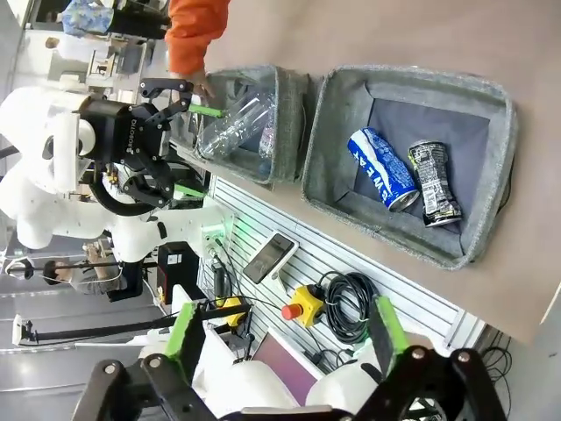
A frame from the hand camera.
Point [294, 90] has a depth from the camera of 0.531 m.
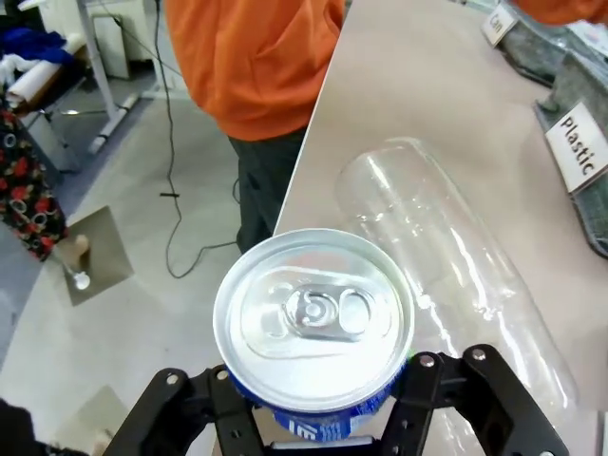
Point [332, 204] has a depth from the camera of 0.275 m.
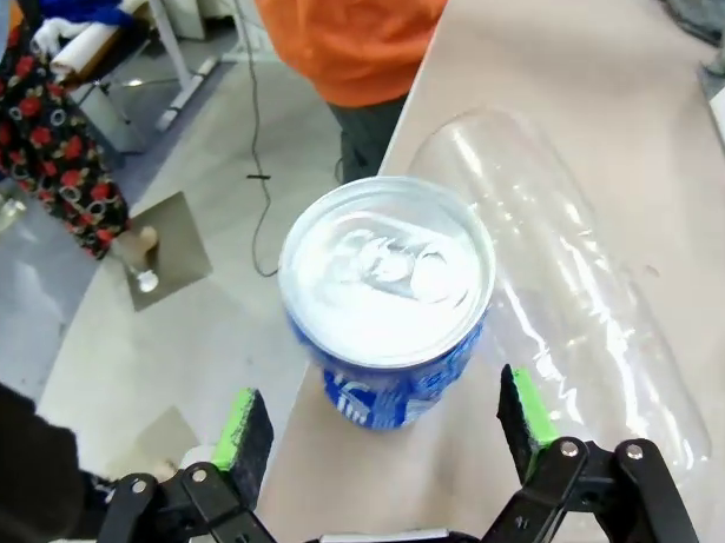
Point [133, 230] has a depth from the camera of 1.154 m.
